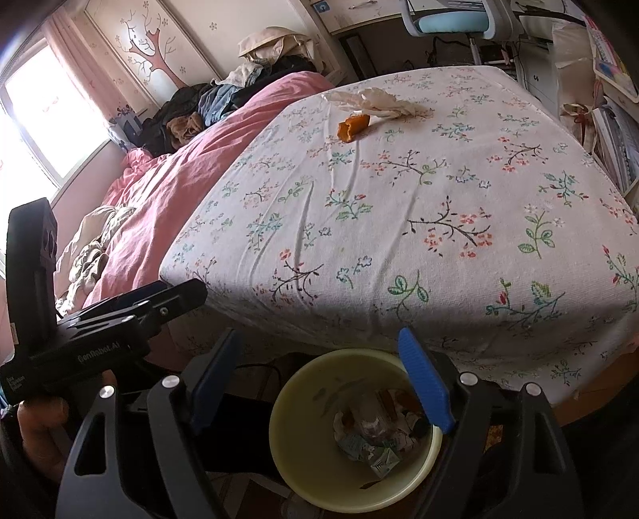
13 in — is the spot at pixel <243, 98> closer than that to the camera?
no
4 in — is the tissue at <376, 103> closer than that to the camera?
no
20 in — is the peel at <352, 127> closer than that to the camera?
yes
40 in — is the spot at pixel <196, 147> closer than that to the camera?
yes
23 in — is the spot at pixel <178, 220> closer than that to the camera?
yes
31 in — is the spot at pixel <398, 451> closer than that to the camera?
yes
